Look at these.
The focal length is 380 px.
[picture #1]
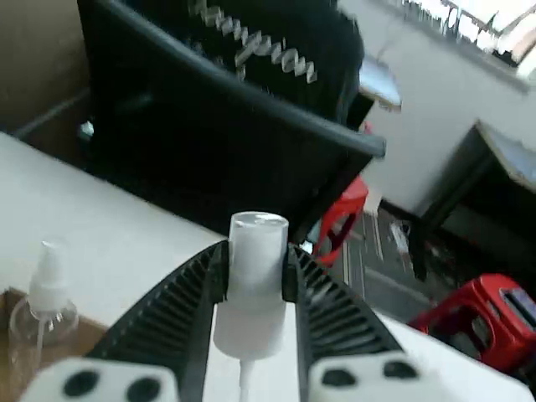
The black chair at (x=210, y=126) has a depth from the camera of 1.9 feet.
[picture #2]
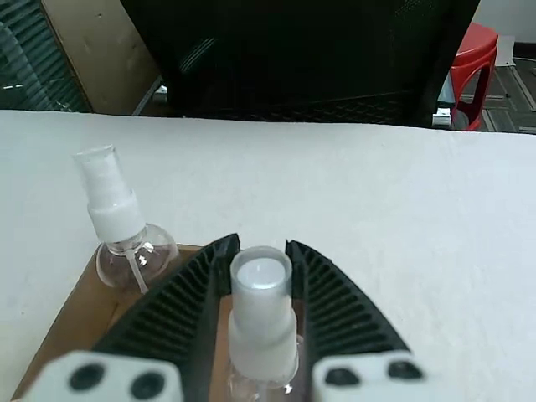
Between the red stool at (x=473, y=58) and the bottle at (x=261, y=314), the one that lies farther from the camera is the red stool.
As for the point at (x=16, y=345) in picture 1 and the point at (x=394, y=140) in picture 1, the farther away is the point at (x=394, y=140) in picture 1.
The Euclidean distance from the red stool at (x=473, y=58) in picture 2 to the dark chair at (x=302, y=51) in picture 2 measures 3.0 feet.
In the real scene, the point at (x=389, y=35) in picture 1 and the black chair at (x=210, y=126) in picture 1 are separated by 5.6 feet, point to point.
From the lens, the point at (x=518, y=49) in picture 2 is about 6.3 feet away.
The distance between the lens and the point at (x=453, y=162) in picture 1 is 7.3 feet.
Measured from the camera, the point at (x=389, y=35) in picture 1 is 6.4 feet away.
